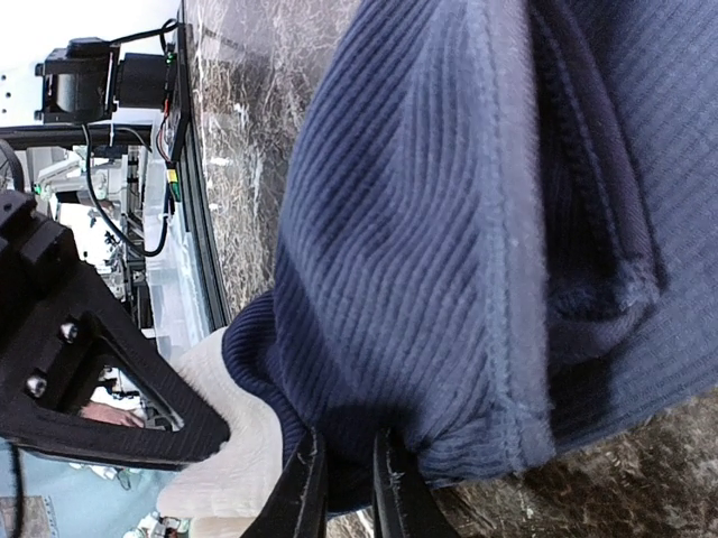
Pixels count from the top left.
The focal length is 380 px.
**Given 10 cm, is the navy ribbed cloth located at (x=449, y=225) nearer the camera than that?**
Yes.

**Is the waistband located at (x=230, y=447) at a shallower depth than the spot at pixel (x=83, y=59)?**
Yes.

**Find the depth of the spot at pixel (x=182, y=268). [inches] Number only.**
12.8

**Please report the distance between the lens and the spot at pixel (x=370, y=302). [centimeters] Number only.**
6.8

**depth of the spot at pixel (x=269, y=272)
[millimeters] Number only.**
161

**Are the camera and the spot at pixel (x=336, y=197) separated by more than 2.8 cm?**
Yes.

